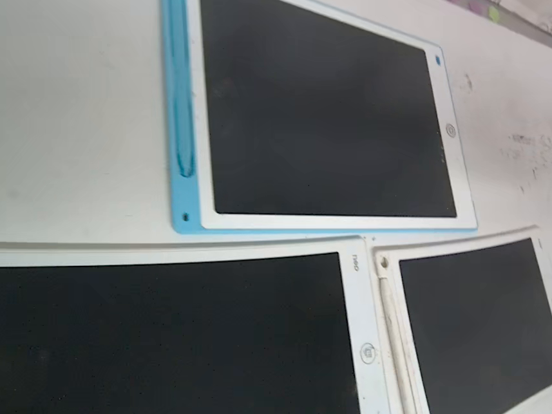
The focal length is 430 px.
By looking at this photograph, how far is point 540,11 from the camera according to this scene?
0.60 m

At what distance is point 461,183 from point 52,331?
1.126 ft

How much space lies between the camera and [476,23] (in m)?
0.50

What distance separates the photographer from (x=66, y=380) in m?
0.23

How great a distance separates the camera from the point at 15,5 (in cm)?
26.7

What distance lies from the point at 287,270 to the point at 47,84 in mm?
170

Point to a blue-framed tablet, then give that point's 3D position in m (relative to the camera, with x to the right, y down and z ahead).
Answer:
(320,98), at (0.038, -0.081, 0.346)

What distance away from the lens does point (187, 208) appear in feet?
0.91

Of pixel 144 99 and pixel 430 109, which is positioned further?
pixel 430 109

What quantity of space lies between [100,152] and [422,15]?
0.35 meters

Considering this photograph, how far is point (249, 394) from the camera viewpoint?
262mm

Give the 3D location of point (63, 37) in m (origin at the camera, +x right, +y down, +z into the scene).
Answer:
(-0.117, -0.091, 0.274)

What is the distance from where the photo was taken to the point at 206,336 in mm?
261

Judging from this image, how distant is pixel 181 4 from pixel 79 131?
0.11m

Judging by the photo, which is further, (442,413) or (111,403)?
(442,413)

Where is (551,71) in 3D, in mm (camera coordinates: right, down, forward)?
(398, -183, 566)

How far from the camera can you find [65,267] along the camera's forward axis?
0.24 meters

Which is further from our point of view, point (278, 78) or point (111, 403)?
point (278, 78)
